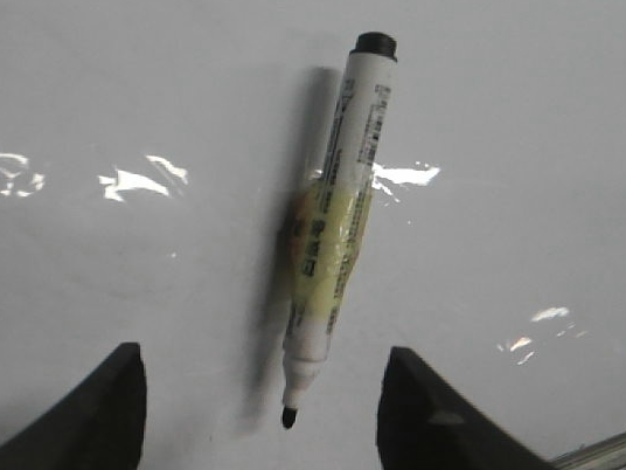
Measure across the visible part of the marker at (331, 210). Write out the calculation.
Real size ~ 12.9 cm
Edge pixels: (282, 423), (373, 33)
Apparent size = sqrt((373 - 282)**2 + (423 - 33)**2) = 400 px
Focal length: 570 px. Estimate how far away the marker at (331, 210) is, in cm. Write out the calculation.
Depth = focal length * real size / apparent size = 570 * 12.9 / 400 = 18.4 cm
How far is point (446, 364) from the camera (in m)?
0.24
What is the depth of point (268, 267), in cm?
20.0
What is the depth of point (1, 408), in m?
0.16
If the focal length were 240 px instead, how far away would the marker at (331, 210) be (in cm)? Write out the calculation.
Depth = focal length * real size / apparent size = 240 * 12.9 / 400 = 7.7 cm
